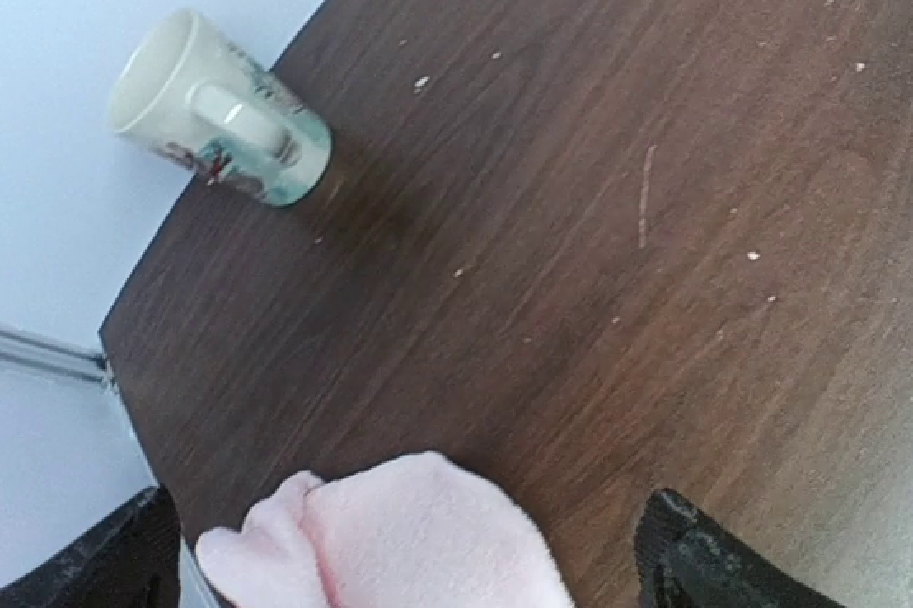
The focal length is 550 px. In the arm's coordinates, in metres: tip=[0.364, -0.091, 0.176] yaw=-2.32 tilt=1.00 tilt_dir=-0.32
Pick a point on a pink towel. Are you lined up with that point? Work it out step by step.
Pink towel: pixel (411, 539)
Going straight down, the gripper lands at: (608, 497)
Gap right in the picture ~ -0.090 m
Gap up in the picture ~ -0.017 m
Picture right, in the arm's axes = (cos(yaw), sin(yaw)) = (cos(-2.32), sin(-2.32)) = (-0.681, -0.732)
Picture up, in the arm's axes = (-sin(yaw), cos(yaw)) = (0.732, -0.681)
Move = gap right * picture right + gap up * picture up = -0.090 * (-0.681, -0.732) + (-0.017) * (0.732, -0.681) = (0.049, 0.077) m
New position = tip + move = (0.364, -0.091) + (0.049, 0.077) = (0.413, -0.014) m
Length of the move = sqrt(0.049**2 + 0.077**2) = 0.091 m
Lined up (within 0.02 m)? 0.091 >= 0.02, so no
